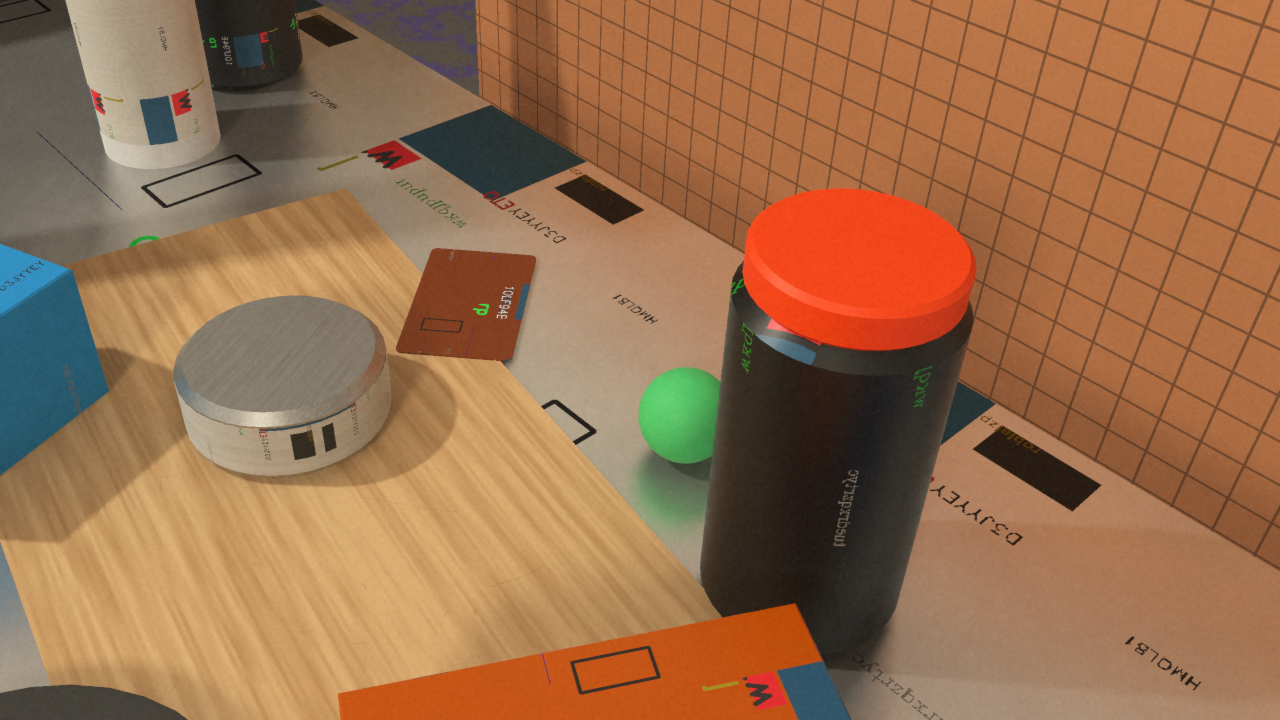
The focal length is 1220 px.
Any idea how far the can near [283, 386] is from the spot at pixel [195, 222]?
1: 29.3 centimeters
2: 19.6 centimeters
2

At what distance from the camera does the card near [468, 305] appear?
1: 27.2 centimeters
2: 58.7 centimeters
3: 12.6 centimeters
2

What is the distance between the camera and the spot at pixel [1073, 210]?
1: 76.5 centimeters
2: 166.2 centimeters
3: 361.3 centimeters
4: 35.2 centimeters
1

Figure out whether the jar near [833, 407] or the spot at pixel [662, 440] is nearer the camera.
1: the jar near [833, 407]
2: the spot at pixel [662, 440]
1

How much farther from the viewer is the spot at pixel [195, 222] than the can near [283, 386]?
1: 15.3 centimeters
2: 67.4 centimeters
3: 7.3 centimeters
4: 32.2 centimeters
1

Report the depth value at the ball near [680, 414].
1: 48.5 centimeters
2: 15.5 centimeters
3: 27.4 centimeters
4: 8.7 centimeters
1

